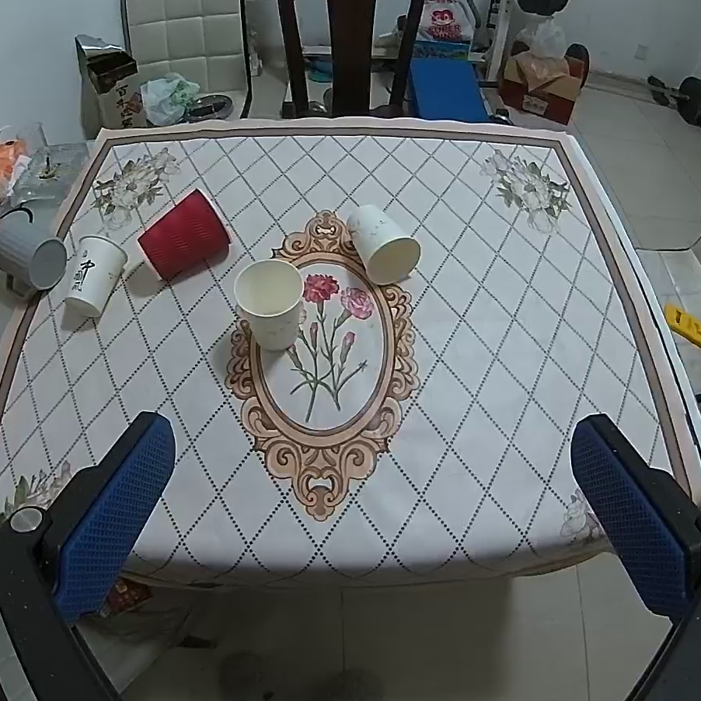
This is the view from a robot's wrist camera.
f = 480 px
1. Which horizontal direction in the image must a gripper holding the white cup seen at (383, 244) go to deliver it to the red ribbed cup seen at (184, 244), right or left?
left
2. If a crop box centered on the cream cup seen at (267, 301) were slid until it was centered on the white cup seen at (383, 244), would it slide right or left?
right
3. To widen the gap between the red ribbed cup seen at (184, 244) and the grey ribbed cup seen at (31, 252) by moving only the red ribbed cup seen at (184, 244), should it be shoved right or left in the image?
right
4. Suppose the cream cup seen at (267, 301) is pushed on its right side, camera view. Does it slide toward the grey ribbed cup seen at (31, 252)?
yes
